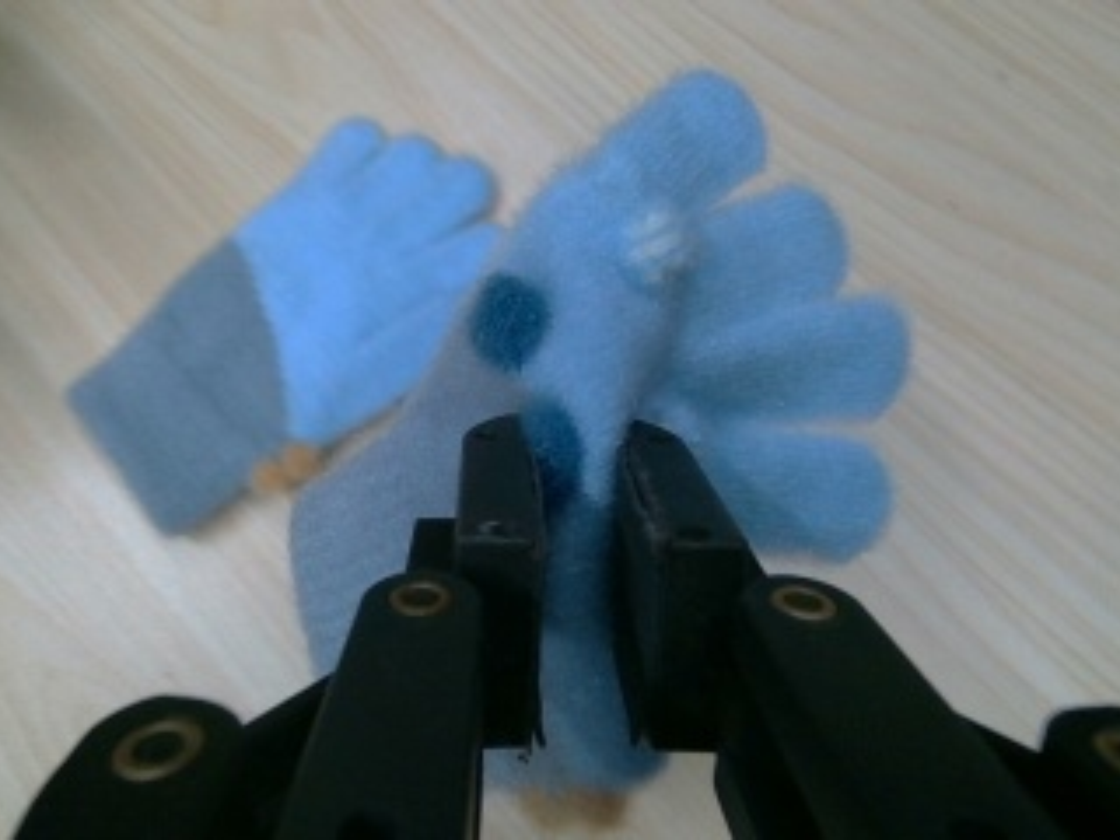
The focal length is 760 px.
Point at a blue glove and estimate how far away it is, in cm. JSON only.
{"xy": [285, 341], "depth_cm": 21.5}
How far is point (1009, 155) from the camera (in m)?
0.226
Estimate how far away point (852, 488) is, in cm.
10.1
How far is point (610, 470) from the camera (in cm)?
8.4
